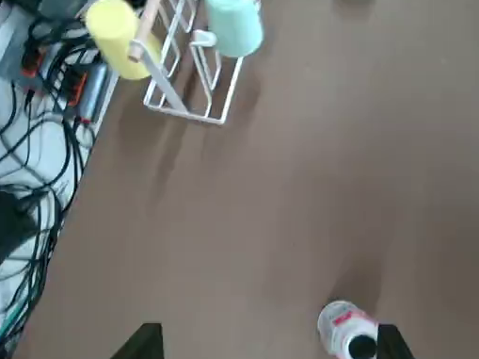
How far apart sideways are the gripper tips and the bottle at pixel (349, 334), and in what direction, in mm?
Best guess: 59 millimeters to the right.
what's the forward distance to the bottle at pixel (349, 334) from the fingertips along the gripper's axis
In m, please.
Around 0.177 meters to go.
